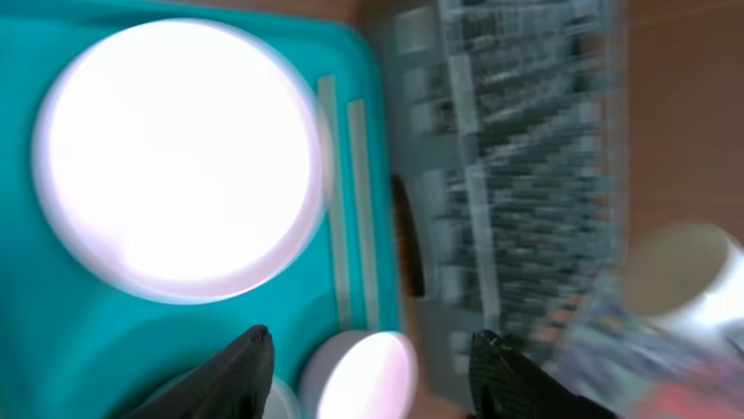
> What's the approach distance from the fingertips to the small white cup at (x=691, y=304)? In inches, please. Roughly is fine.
7 inches
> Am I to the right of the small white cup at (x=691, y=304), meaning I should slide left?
No
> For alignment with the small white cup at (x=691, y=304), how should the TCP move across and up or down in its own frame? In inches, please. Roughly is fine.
Right 11 inches, then down 6 inches
